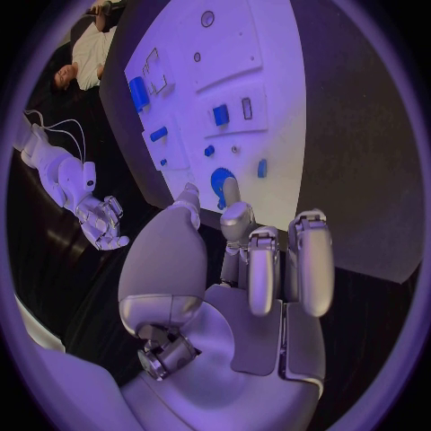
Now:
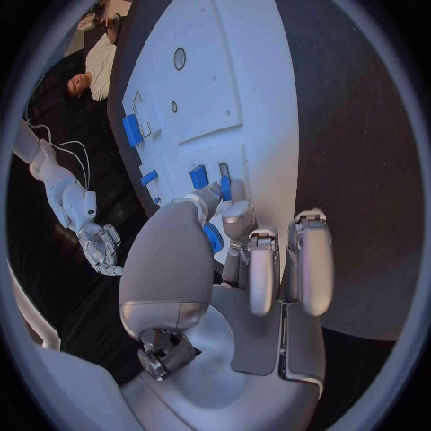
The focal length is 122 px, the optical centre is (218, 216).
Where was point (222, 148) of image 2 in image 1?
[245, 86]
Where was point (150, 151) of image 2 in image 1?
[159, 109]
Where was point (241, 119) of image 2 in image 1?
[262, 64]
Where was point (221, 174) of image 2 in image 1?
[243, 110]
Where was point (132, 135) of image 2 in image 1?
[139, 96]
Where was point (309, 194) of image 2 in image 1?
[316, 120]
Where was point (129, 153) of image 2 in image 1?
[129, 125]
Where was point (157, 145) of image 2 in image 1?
[168, 102]
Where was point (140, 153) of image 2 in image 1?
[144, 119]
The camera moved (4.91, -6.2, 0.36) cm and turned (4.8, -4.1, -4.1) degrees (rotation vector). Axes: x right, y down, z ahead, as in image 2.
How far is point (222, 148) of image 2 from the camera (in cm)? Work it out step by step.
In image 1: (245, 86)
Lens distortion: too large to triangulate
Estimated depth ≈ 12.6 cm
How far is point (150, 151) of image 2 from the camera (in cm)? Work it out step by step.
In image 1: (159, 109)
Lens distortion: too large to triangulate
Estimated depth ≈ 24.4 cm
